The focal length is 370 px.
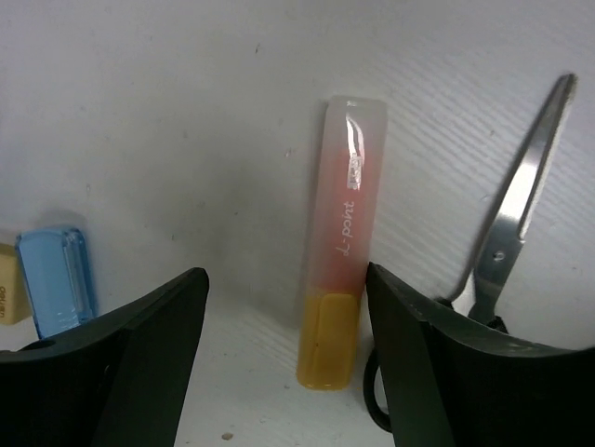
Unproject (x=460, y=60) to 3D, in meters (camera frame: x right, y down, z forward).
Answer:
(0.061, -0.062, 0.137)

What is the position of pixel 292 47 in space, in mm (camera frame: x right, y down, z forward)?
(-3, -69, 141)

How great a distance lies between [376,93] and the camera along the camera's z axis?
14.2 cm

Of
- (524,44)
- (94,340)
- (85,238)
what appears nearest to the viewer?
(94,340)

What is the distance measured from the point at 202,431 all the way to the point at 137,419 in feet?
0.349

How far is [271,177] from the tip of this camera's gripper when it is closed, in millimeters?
40

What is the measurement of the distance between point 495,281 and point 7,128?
0.215 meters

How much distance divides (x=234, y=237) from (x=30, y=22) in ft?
0.393

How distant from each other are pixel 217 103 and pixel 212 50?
0.020 m

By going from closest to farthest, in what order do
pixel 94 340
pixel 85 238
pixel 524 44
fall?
pixel 94 340
pixel 524 44
pixel 85 238

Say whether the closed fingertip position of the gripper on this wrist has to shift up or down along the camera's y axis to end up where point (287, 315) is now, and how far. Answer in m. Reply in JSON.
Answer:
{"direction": "down", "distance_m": 0.020}

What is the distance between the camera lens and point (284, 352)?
16.4cm

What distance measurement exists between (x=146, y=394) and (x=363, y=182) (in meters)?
0.100

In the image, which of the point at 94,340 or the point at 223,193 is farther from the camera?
the point at 223,193

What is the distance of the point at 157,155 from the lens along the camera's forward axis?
153mm

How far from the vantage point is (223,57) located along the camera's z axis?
0.144 metres

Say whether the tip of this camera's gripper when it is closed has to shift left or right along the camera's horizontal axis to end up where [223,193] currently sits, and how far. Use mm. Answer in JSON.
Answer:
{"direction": "left", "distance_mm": 26}

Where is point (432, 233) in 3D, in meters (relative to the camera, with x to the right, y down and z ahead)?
(0.054, 0.003, 0.149)

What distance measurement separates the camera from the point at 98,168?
156 millimetres

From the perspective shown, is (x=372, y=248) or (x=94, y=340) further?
(x=372, y=248)

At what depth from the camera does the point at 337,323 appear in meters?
0.142

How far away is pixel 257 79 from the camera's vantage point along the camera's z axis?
0.144m

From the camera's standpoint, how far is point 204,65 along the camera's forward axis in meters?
0.145

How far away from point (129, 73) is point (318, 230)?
0.100 metres

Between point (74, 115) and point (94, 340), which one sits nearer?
point (94, 340)

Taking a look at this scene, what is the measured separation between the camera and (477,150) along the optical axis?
142 mm

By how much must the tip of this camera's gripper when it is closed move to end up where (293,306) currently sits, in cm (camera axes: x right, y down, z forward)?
(0.3, 1.6, 1.1)
